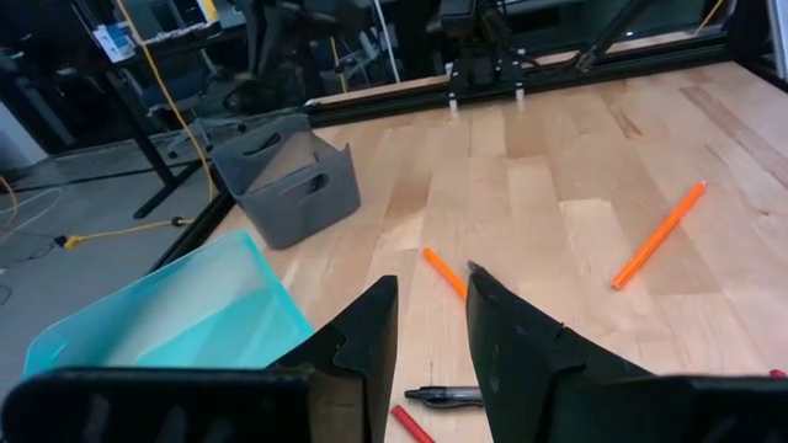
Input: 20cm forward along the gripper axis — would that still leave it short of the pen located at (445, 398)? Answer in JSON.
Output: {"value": false}
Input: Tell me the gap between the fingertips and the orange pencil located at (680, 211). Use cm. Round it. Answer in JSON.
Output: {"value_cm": 35}
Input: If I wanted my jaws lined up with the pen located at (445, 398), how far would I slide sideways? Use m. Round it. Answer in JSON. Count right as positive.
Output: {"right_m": 0.02}
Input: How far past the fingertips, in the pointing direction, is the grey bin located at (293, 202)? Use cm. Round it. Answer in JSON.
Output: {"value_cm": 32}
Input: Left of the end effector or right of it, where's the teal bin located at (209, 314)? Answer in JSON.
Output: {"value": "left"}
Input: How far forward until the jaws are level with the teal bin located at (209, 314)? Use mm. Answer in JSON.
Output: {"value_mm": 249}
